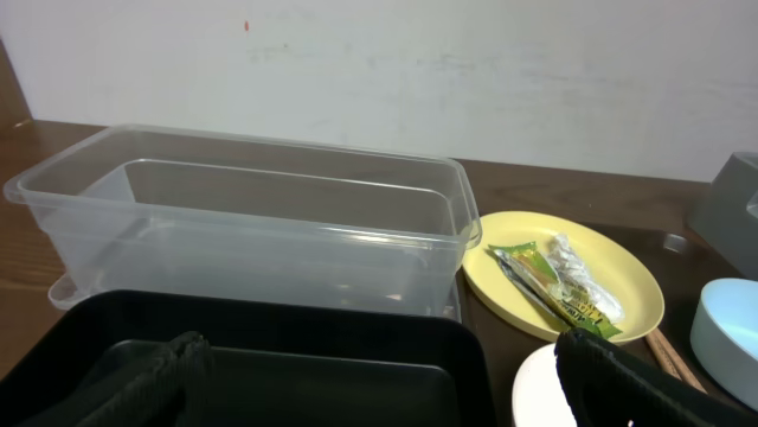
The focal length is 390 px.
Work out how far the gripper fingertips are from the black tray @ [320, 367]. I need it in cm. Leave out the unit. 20
